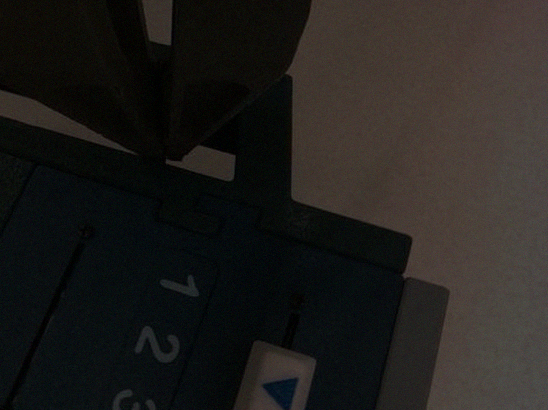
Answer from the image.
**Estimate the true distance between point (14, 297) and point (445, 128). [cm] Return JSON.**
{"estimate_cm": 19.8}

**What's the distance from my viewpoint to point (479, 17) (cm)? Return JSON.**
{"estimate_cm": 27.0}

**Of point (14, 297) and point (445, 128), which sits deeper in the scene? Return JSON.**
{"estimate": "point (445, 128)"}

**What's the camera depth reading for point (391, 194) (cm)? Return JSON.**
{"estimate_cm": 22.9}

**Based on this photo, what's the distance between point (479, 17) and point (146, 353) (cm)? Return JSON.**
{"estimate_cm": 24.0}

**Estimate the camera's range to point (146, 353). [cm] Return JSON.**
{"estimate_cm": 11.5}

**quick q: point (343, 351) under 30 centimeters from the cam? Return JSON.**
{"estimate": true}

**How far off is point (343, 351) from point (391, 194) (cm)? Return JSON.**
{"estimate_cm": 12.3}

